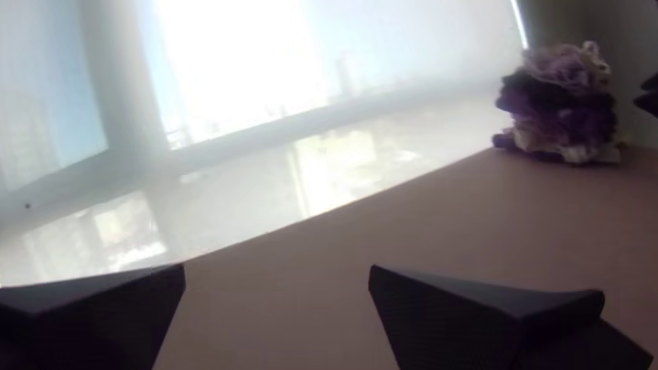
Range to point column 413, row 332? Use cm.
8.1 centimeters.

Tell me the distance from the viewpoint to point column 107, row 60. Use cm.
51.8 centimeters.

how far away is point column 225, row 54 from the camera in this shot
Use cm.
61.7 centimeters.

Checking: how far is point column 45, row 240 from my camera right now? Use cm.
50.3 centimeters.

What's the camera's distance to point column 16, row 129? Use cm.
44.2 centimeters.

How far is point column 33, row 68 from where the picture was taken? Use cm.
44.0 centimeters.

